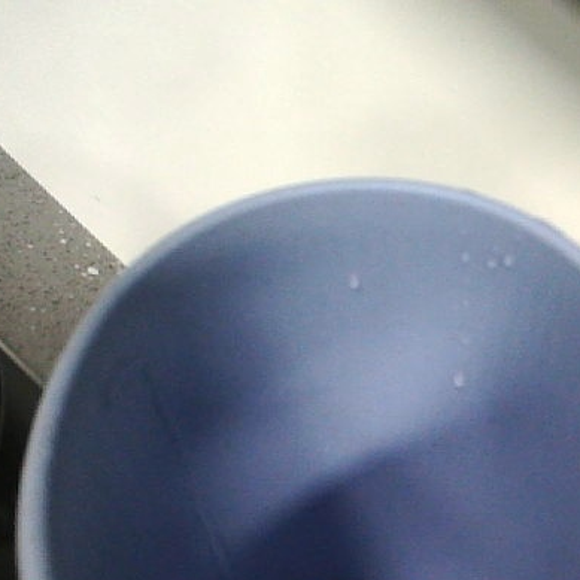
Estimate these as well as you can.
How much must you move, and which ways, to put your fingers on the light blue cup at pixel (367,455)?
0.0 in left; 0.2 in up; 0.7 in forward
